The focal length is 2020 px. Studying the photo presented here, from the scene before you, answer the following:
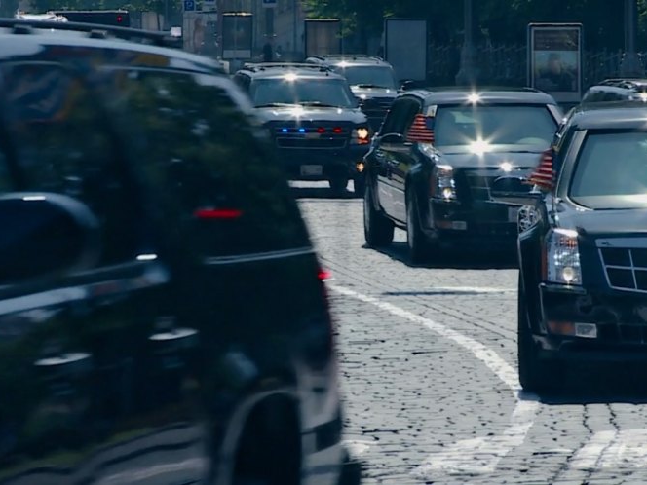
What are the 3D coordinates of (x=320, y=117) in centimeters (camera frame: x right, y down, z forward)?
(-5, -185, 2984)

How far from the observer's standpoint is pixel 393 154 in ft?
68.8

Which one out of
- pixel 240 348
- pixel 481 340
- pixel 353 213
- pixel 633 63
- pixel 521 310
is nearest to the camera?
pixel 240 348

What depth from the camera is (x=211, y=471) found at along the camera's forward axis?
508 cm

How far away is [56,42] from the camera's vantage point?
4.83 metres

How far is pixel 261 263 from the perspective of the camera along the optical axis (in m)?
5.54

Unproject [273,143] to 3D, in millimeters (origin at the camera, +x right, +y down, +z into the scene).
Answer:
(-149, -293, 5985)

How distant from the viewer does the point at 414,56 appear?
61.7 metres

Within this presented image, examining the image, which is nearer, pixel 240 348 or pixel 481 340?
pixel 240 348

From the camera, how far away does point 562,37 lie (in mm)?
38420

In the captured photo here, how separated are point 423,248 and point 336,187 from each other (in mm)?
11159

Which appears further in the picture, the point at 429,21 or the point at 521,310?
the point at 429,21

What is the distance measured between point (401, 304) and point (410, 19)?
46.7 m

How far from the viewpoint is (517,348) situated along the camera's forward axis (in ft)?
39.4

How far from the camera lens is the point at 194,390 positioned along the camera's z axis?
4.99m

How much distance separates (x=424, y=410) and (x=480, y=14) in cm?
5357

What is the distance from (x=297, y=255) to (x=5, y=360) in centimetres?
184

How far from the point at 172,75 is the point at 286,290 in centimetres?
69

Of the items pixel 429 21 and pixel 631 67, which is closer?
pixel 631 67

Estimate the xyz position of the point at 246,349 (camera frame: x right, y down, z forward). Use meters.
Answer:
(-0.20, 0.28, 5.33)

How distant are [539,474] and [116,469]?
4167 mm

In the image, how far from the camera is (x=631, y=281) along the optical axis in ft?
34.6

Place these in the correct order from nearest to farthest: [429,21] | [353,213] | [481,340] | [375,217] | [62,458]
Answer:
[62,458] → [481,340] → [375,217] → [353,213] → [429,21]
